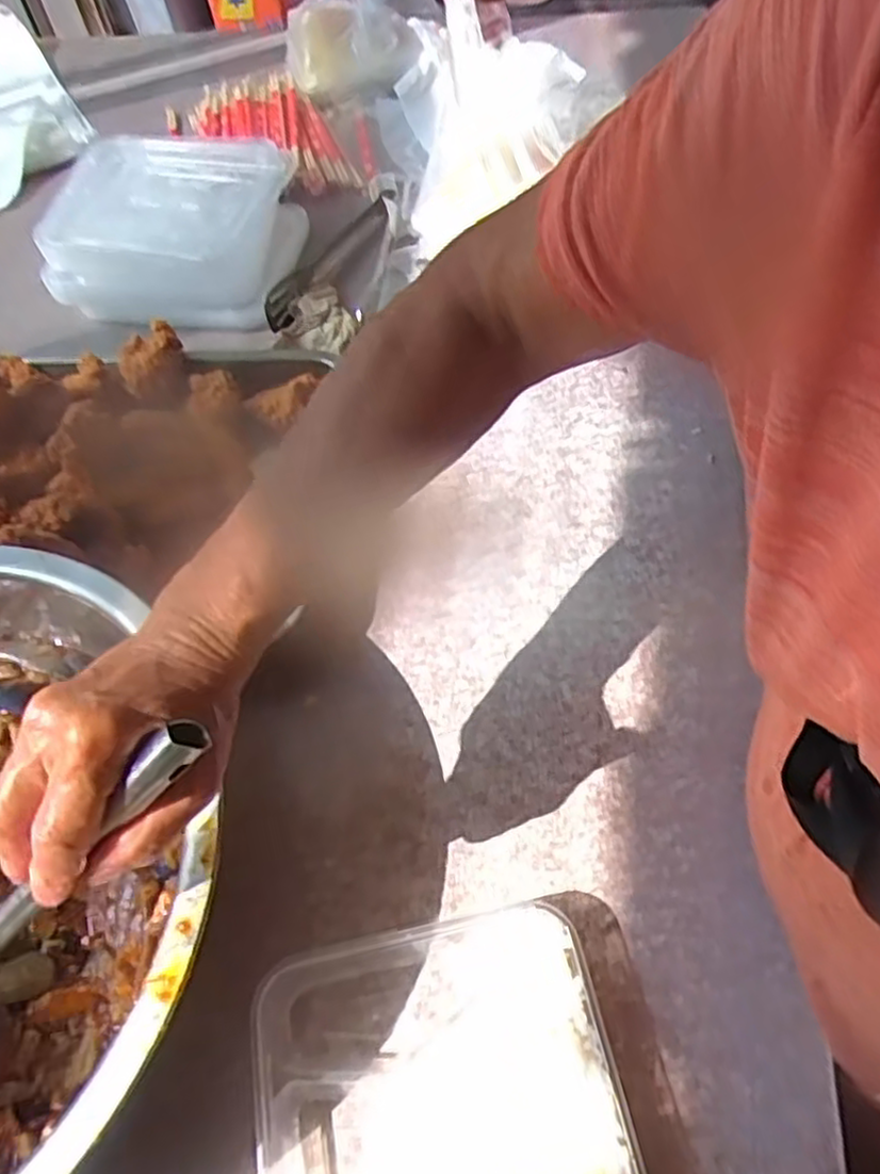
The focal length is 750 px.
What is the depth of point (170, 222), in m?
0.722
